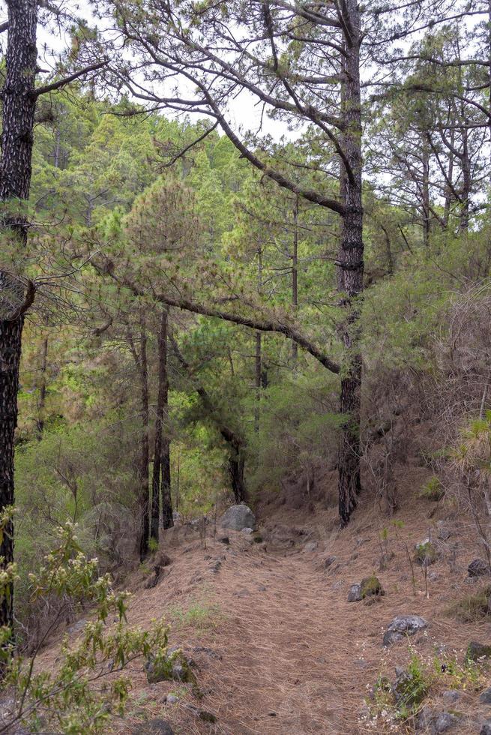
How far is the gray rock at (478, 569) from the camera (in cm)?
542.6
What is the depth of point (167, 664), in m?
4.113
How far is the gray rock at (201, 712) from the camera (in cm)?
380.5
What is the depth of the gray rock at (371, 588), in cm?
620.7
